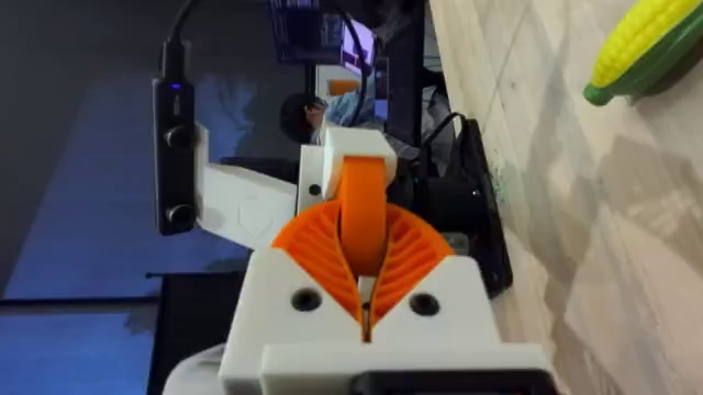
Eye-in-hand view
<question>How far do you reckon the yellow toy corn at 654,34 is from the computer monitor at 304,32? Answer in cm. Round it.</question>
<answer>171 cm</answer>
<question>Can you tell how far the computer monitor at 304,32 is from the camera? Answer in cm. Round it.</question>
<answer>174 cm</answer>
